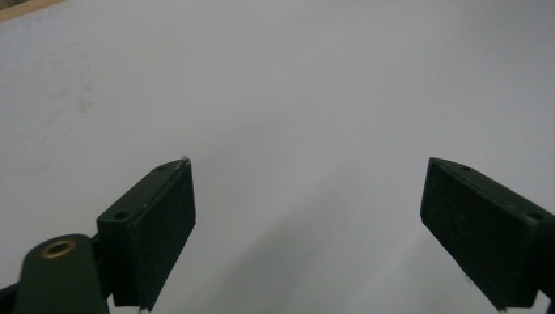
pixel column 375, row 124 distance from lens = 18.7 centimetres.
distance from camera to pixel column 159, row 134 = 19.2 centimetres.
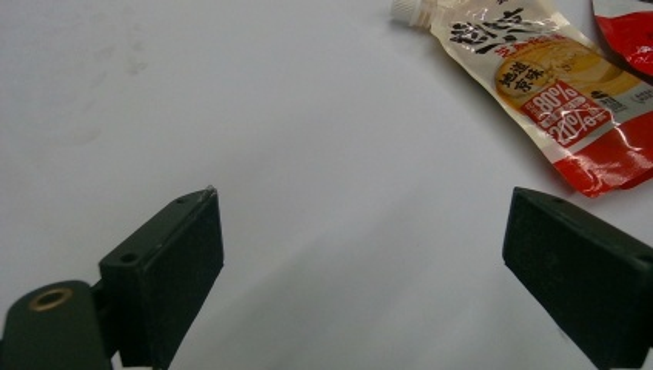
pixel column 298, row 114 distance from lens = 18.2 centimetres.
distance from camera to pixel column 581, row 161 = 14.7 centimetres.
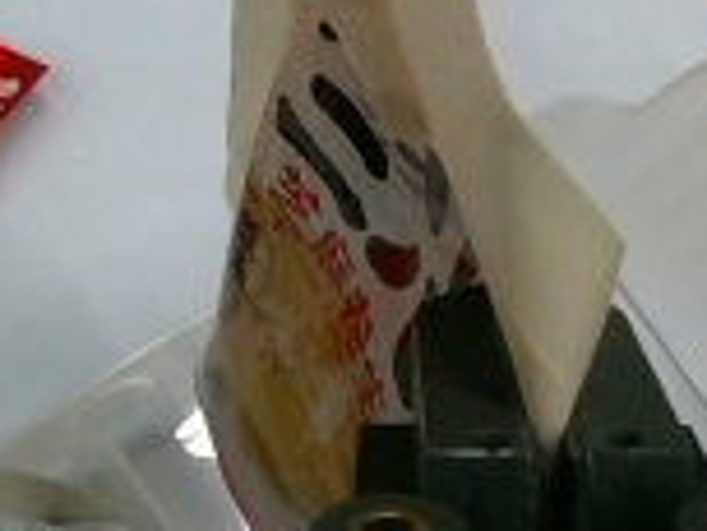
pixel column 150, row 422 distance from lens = 29.0 centimetres.
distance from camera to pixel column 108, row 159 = 31.5 centimetres.
